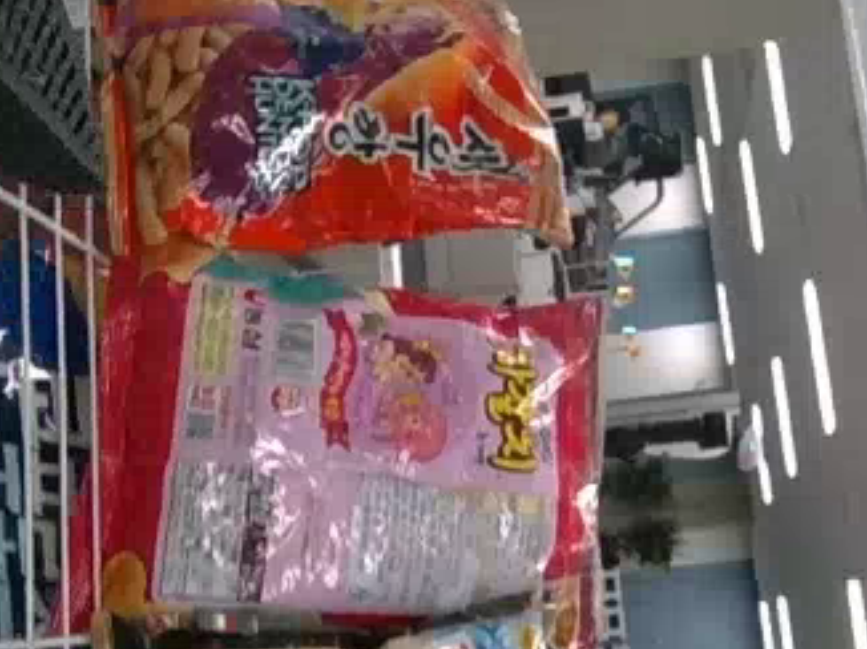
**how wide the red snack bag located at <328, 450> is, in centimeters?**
14.5 cm.

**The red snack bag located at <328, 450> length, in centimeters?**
22.3 cm.

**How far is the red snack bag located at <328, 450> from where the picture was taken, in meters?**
0.441 m.

